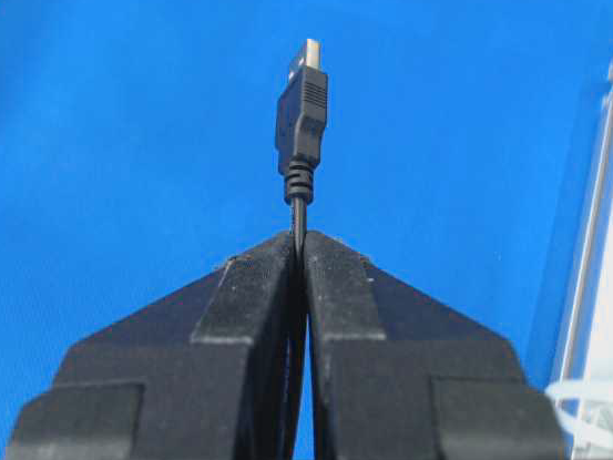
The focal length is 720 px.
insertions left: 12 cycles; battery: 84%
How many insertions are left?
There are 12 insertion cycles left.
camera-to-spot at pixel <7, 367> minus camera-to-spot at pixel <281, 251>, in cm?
9.9
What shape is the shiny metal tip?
Flat and rectangular
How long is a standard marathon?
About 42.2 kilometres
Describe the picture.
Dark gripper fingers hold a black cable with a USB plug over a blue surface, with a pale object along the right edge.
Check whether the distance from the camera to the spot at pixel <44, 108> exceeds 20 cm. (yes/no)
yes
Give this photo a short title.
Gripper Holding a USB Plug
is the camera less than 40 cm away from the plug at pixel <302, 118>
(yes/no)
yes
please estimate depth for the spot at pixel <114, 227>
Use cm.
26.3
